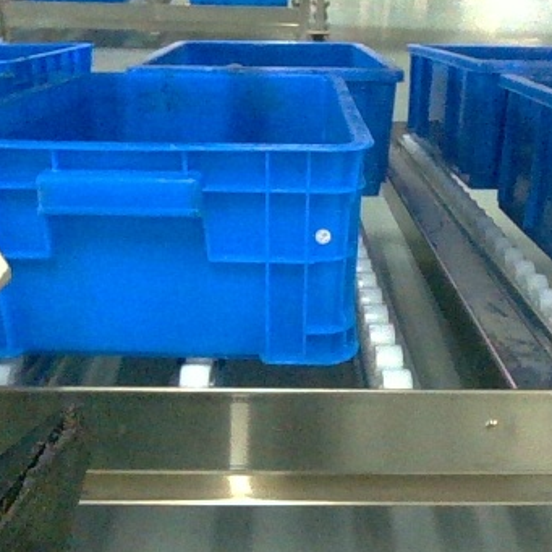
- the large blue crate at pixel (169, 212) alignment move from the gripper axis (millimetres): left: 90; down: 92
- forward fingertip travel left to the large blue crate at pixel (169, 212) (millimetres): 296
